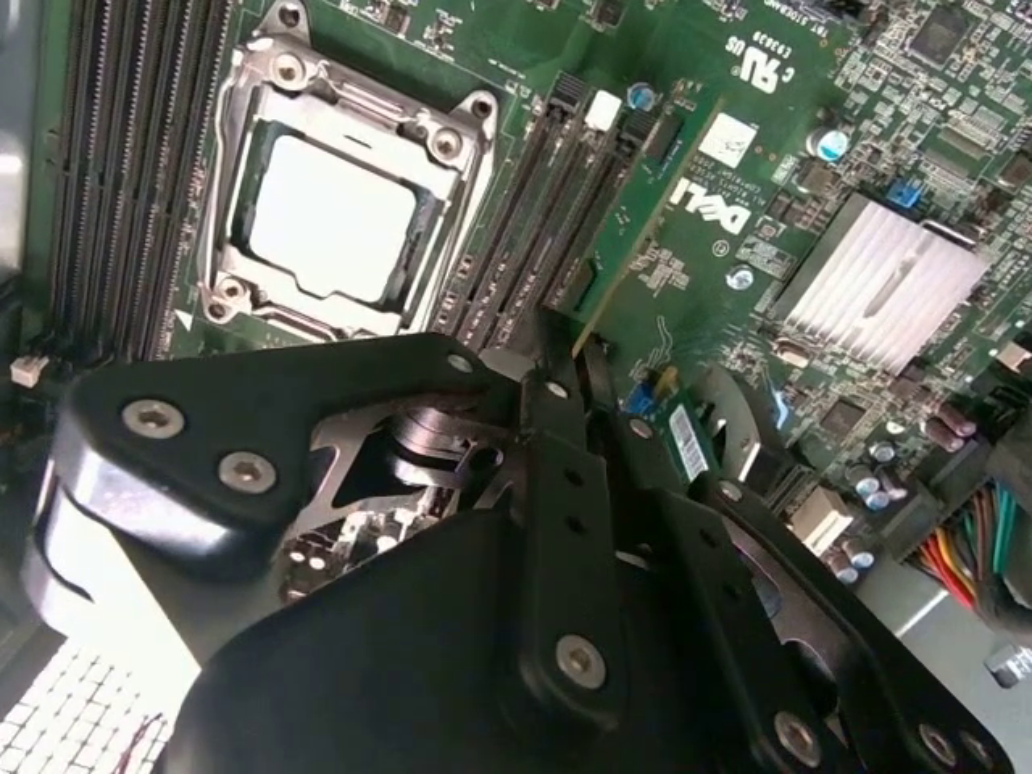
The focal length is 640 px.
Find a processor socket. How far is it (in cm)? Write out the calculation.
Location: (349, 186)
Opposite edges: (216, 155), (482, 201)
Size in the image = sqrt((482 - 216)^2 + (201 - 155)^2) = 270 px
True size ≈ 7.9 cm
Depth = focal length * true size / size in the image = 640 * 7.9 / 270 = 18.7 cm
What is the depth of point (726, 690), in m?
0.071
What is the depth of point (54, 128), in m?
0.186
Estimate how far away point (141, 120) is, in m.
0.183
